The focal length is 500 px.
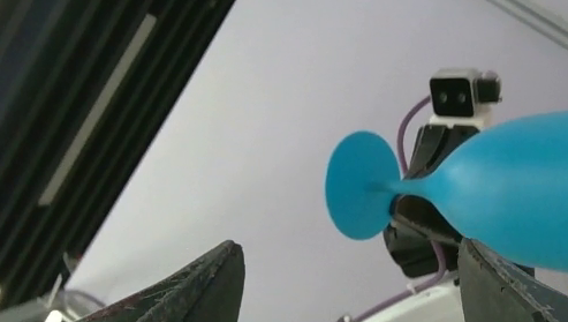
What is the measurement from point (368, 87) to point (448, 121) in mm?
504

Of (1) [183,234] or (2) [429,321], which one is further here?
(1) [183,234]

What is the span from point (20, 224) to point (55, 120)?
65.3cm

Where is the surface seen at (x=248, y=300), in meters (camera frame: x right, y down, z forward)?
(-0.068, 0.283, 1.026)

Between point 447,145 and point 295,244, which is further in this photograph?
point 295,244

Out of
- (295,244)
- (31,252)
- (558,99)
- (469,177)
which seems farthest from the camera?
(31,252)

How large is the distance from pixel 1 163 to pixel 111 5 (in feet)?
2.914

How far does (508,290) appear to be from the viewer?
0.096 metres

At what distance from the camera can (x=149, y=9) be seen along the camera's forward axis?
8.681 ft

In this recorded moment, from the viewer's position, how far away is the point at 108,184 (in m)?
3.262

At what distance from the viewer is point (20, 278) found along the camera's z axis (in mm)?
3134

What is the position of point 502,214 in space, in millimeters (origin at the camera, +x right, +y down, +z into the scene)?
(105, 25, 225)

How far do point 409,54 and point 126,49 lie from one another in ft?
6.822

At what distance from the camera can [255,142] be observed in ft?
3.343

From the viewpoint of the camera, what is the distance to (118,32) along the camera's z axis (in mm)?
2586

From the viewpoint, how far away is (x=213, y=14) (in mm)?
3032

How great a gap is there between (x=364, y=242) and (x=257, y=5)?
512mm

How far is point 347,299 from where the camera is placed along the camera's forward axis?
0.956m

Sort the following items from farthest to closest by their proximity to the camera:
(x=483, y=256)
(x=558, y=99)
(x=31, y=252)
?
(x=31, y=252) → (x=558, y=99) → (x=483, y=256)

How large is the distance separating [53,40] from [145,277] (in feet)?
5.260

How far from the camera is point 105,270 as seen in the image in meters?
1.143

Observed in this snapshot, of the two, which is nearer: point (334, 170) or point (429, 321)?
point (334, 170)

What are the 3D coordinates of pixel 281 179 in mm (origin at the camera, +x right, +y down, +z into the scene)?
(0, 37, 1000)
